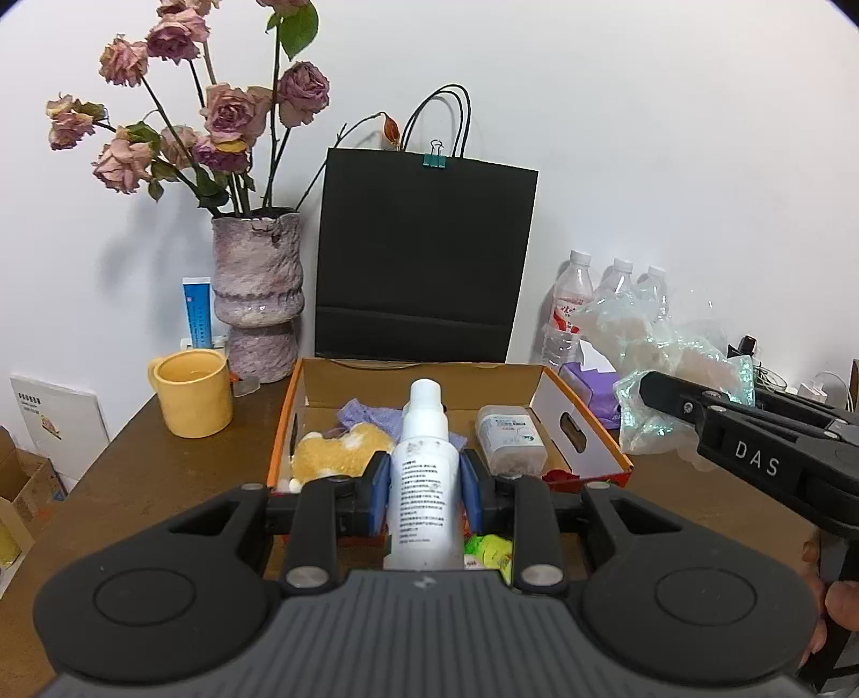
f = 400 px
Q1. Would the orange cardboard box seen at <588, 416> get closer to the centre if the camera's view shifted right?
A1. yes

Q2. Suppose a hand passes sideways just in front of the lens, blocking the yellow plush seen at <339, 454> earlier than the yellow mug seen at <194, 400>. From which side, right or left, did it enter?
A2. right

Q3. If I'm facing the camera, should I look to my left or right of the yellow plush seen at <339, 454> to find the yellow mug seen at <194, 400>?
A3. right

